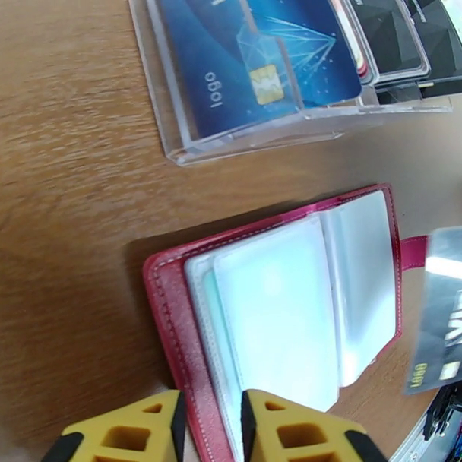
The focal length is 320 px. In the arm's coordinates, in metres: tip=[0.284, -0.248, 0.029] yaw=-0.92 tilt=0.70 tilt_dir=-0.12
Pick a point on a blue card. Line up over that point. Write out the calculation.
Blue card: at (250, 69)
Where the gripper would land: (203, 380)
Gap right in the image ≈ 0.001 m
Gap up in the image ≈ 0.096 m
Image right, in the arm's axes = (cos(yaw), sin(yaw)) = (cos(-0.92), sin(-0.92)) = (0.606, -0.796)
Image up, in the arm's axes = (-sin(yaw), cos(yaw)) = (0.796, 0.606)
Move = gap right × image right + gap up × image up = 0.001 × (0.606, -0.796) + 0.096 × (0.796, 0.606) = (0.077, 0.057) m
Target = tip + move = (0.284, -0.248) + (0.077, 0.057) = (0.361, -0.191) m
Distance to move = √(0.077² + 0.057²) = 0.096 m
Lined up to begin with (within 0.02 m)? 0.096 ≥ 0.02, so no
